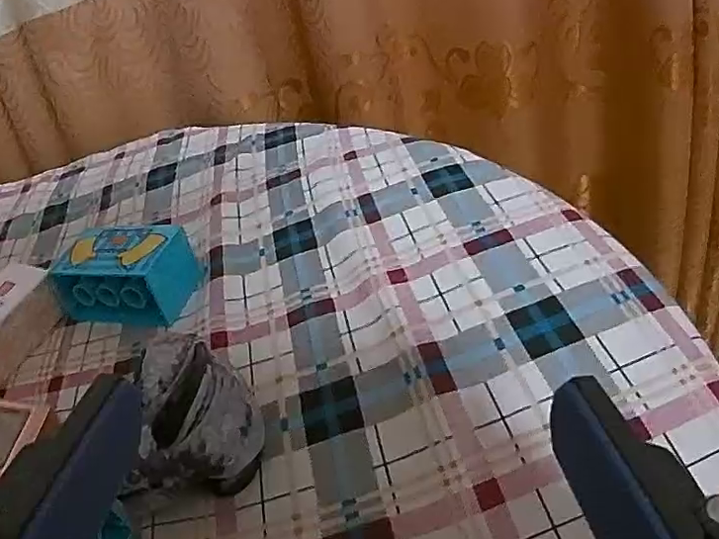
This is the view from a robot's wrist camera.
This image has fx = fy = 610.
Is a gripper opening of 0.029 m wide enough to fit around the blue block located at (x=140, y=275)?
no
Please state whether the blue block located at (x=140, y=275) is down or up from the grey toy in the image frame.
up
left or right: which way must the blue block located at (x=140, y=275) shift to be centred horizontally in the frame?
right
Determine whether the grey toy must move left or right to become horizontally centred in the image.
right
